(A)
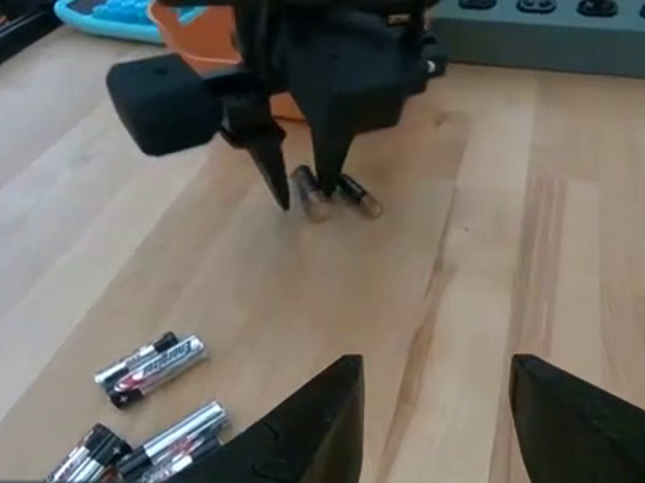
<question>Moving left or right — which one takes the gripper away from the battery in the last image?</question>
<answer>Right.</answer>
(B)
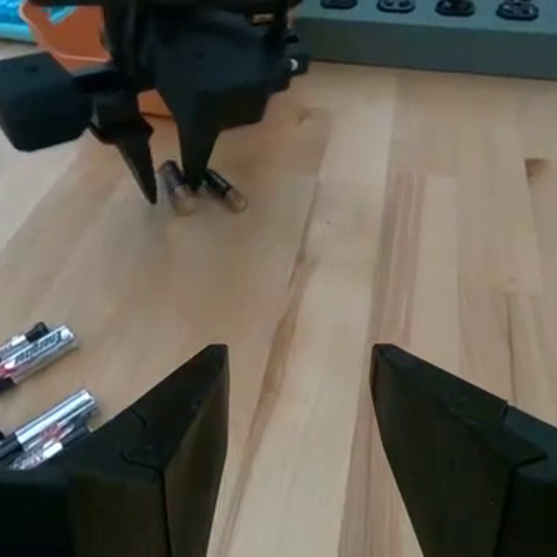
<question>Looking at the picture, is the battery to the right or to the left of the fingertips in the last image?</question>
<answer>Left.</answer>
